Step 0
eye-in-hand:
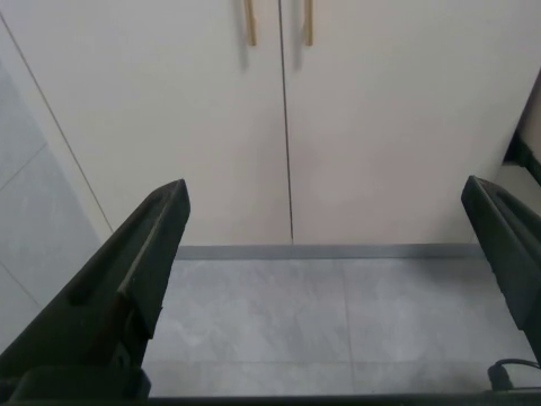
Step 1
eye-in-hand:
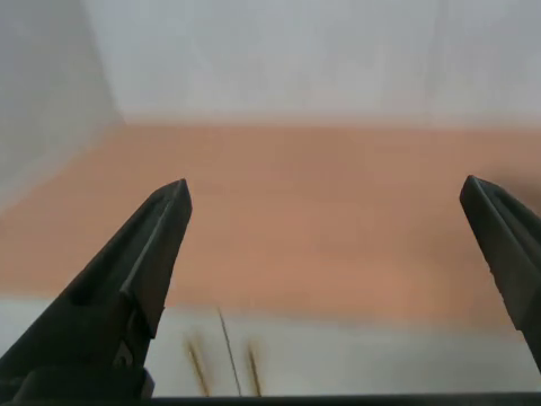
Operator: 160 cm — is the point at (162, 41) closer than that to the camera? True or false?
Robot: true
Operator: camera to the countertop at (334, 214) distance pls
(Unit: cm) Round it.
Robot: 54 cm
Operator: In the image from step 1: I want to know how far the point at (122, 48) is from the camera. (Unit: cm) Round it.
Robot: 90 cm
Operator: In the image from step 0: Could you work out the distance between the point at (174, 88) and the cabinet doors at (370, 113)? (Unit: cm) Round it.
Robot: 33 cm
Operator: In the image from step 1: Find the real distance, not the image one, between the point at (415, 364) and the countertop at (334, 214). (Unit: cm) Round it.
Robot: 23 cm
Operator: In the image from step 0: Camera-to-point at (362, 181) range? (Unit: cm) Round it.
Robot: 74 cm
